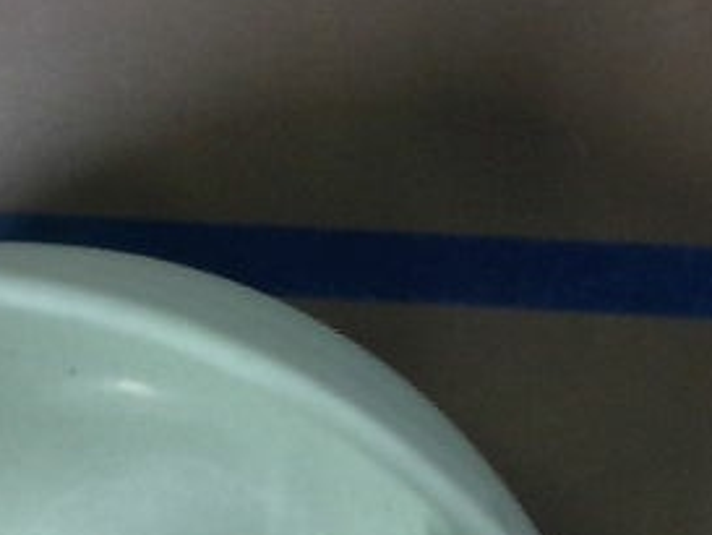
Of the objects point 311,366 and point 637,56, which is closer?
point 311,366

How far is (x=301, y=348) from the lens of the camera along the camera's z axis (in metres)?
0.12

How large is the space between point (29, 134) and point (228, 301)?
1.89 inches

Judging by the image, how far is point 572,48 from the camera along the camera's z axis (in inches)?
5.80

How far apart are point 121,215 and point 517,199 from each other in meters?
0.05

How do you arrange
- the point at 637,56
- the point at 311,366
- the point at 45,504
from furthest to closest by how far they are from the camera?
the point at 45,504
the point at 637,56
the point at 311,366

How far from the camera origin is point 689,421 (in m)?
0.16

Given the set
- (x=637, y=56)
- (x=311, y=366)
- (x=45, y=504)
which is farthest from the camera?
(x=45, y=504)

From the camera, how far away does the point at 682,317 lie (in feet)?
0.51

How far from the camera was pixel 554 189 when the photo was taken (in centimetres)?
15.3

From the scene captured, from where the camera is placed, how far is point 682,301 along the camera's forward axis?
155mm

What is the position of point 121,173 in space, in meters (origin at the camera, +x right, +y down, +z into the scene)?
(-0.031, -0.012, 0.161)

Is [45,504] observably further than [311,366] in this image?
Yes

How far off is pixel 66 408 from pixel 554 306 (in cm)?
6.8

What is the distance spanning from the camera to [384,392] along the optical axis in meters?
0.13

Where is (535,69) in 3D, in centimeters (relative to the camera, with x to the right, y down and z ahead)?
(2.2, -2.5, 14.9)

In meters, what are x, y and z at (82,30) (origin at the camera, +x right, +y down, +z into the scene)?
(-0.034, -0.030, 0.156)

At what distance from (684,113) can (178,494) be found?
86mm

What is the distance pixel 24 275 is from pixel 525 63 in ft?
0.23

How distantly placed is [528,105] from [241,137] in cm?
3.7

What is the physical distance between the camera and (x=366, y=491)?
0.16 m

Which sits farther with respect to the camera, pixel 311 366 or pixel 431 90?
pixel 431 90

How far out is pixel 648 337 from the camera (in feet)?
0.52
